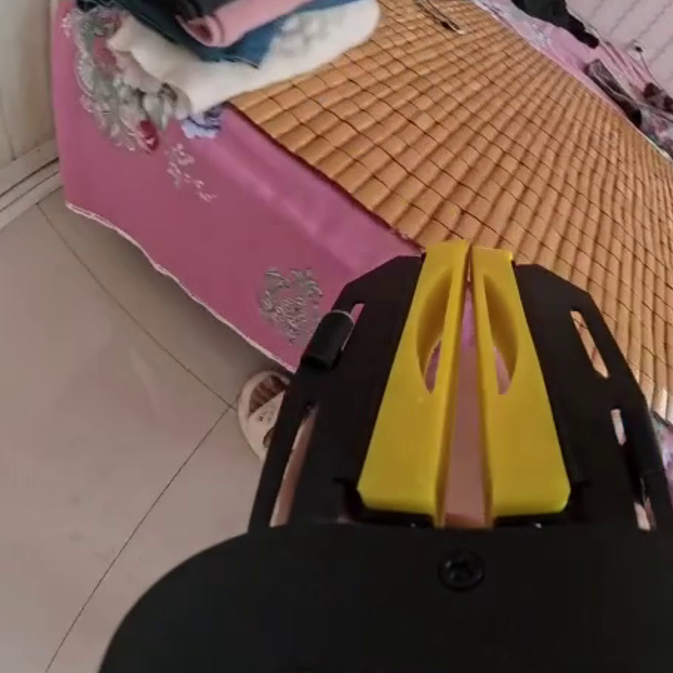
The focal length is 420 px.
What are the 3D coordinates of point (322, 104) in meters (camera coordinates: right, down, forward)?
(-0.030, -0.268, 0.453)

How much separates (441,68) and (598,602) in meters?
0.737

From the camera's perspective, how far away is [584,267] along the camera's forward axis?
1.527ft

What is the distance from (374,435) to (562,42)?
1.520 metres

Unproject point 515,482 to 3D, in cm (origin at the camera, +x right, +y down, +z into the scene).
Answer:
(2.8, 2.6, 6.5)

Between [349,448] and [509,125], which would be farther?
[509,125]

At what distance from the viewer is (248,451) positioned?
80.0 cm

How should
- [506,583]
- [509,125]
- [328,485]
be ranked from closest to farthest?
[506,583], [328,485], [509,125]

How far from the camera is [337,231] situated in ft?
1.395

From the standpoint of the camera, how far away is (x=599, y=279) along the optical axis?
463mm

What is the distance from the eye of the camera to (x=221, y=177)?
457mm

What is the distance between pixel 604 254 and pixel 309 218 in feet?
1.335

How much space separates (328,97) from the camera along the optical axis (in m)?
0.464

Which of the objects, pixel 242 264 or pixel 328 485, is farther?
pixel 242 264

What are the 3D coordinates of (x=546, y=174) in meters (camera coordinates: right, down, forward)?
(0.311, -0.243, 0.541)

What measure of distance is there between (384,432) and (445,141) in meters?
0.518

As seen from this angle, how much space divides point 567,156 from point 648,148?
491 mm

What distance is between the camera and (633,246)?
52.6cm

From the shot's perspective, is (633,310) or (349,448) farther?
(633,310)

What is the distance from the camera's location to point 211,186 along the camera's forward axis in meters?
0.476

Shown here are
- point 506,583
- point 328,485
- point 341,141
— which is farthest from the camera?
point 341,141

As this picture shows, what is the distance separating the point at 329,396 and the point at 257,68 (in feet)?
1.493

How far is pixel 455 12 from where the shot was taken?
0.758 meters
